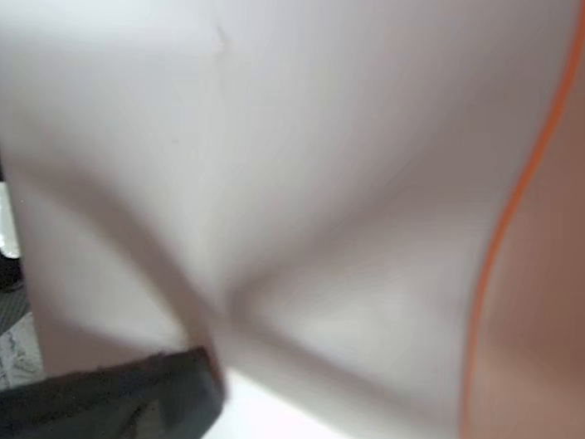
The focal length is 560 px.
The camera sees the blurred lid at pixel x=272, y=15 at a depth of 7.7 cm.
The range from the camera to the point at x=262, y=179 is 9.0 cm.
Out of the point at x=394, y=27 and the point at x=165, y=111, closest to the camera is the point at x=394, y=27.
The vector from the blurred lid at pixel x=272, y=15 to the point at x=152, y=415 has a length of 6.6 cm.
